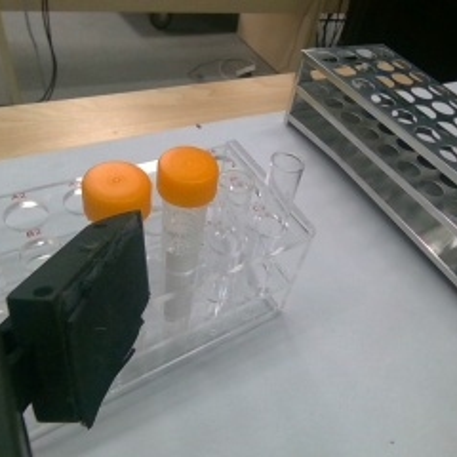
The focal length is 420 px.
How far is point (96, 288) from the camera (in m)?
0.071
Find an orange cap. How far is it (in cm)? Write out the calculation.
Location: (189, 166)
Endpoints: (157, 177), (218, 177)
Apparent size = 218 - 157 = 61 px
Real size ≈ 2.0 cm
Depth = focal length × real size / apparent size = 420 × 2.0 / 61 = 13.8 cm
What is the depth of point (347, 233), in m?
0.314
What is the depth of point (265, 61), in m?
2.106
